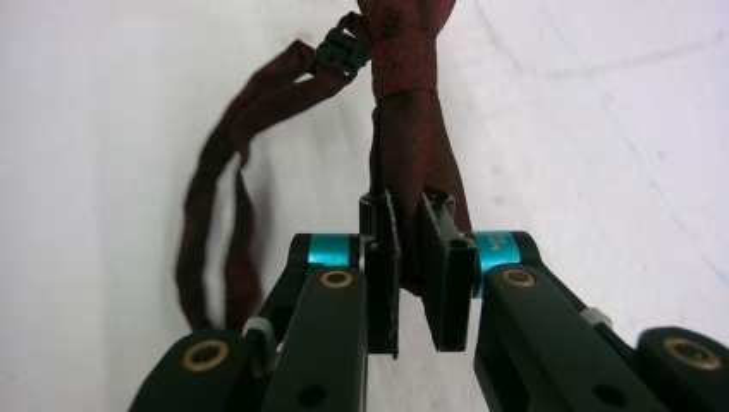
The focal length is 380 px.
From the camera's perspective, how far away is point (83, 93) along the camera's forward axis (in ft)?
0.569

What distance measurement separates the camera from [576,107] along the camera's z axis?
0.611 ft

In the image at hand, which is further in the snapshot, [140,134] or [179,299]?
[140,134]

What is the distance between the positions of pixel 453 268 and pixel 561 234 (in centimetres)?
11.2

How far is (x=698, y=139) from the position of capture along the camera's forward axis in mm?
183

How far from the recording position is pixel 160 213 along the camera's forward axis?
15.4cm

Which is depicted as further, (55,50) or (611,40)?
(611,40)

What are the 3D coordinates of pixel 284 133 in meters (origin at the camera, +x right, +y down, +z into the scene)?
(-0.037, -0.033, 0.171)

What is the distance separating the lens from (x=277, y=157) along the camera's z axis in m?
0.166

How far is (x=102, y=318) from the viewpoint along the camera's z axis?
138mm

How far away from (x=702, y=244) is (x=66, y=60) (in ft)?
1.004

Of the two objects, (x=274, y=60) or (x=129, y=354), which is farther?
(x=274, y=60)

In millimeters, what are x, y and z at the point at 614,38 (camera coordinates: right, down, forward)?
(139, -93, 206)

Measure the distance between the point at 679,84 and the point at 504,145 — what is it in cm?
10.8

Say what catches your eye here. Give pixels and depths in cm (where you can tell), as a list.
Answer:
- bow tie (404, 129)
- strap (198, 213): 15.5 cm

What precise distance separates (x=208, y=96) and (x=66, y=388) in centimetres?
12.8

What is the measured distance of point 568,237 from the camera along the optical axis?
16.0 centimetres

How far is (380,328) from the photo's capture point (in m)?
0.076
